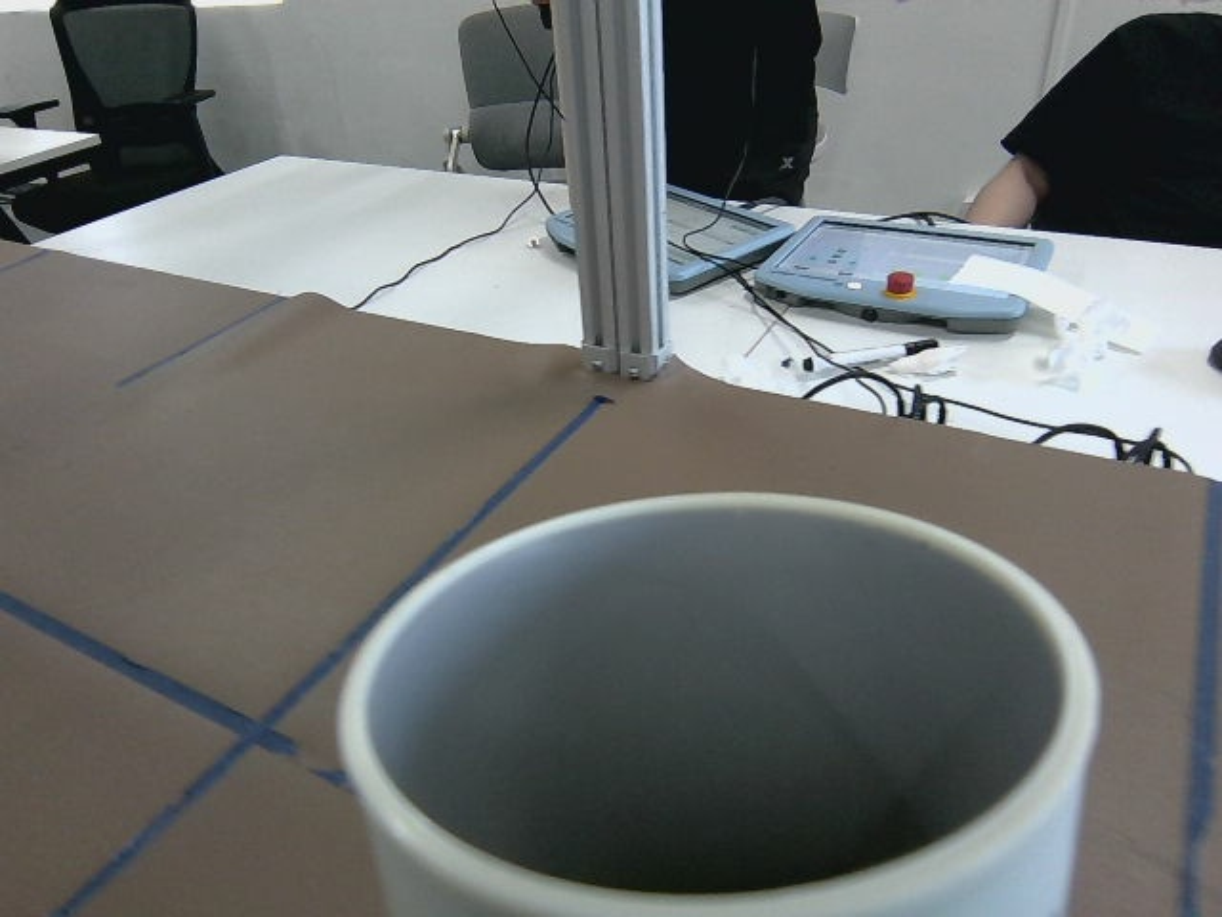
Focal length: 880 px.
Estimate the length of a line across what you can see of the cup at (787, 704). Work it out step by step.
Actual size ≈ 10.7 cm
Edge pixels: (340, 704), (1096, 704)
Size in the image = 1096 − 340 = 756 px
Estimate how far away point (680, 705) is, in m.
0.176
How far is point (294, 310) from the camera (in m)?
0.861
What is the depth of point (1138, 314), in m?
0.943
